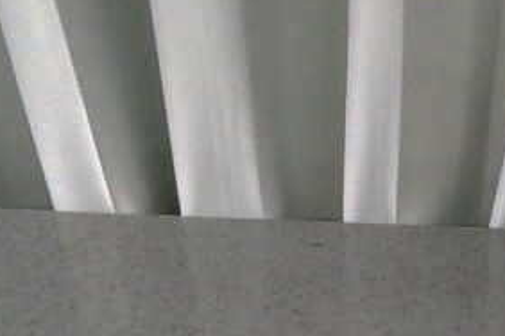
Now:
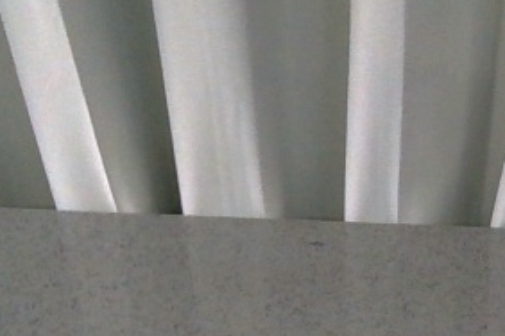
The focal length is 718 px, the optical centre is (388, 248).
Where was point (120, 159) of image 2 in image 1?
[118, 161]
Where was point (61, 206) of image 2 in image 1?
[59, 207]
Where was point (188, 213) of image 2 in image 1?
[187, 214]
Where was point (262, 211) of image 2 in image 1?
[260, 212]
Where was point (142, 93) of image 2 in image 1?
[140, 94]
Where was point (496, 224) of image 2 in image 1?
[495, 224]
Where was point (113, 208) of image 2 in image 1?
[111, 209]
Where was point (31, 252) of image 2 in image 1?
[29, 254]
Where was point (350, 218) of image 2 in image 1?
[348, 219]
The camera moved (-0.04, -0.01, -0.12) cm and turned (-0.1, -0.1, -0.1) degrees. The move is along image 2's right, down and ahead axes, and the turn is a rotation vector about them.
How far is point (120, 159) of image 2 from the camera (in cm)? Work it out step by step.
Match in image 1: (118, 161)
Lens distortion: small
Without the rotation = (118, 161) rotated by (0.1, 0.1, 0.1) degrees = (120, 159)
Disparity in x = 120 - 120 = 0 px, too small to triangulate
Depth by eye ≈ 64.3 cm
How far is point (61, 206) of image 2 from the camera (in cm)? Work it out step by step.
Match in image 1: (59, 207)
Lens distortion: small
Without the rotation = (59, 207) rotated by (0.1, 0.1, 0.1) degrees = (61, 205)
Disparity in y = 205 - 206 = -1 px, too small to triangulate
Depth by eye ≈ 68.3 cm
